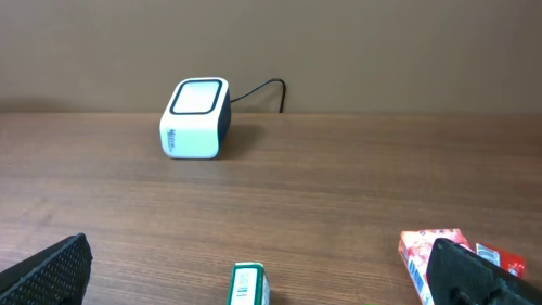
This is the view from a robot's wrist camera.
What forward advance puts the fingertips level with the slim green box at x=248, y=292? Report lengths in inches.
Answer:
4.6
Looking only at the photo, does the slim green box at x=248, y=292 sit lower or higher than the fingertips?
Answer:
lower
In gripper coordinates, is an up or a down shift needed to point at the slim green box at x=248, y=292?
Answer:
down
